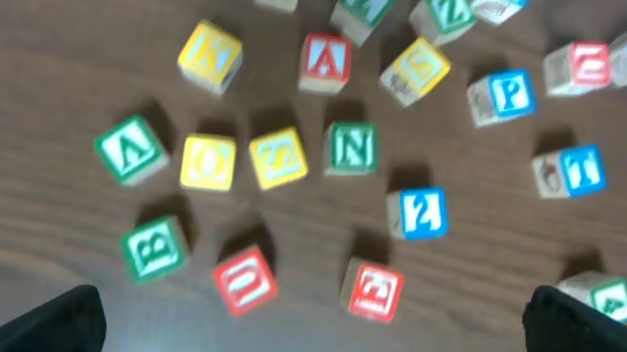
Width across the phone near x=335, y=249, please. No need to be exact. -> I don't see a phone.
is the cube near x=326, y=60 over 20 mm wide
Return a boolean. -> True
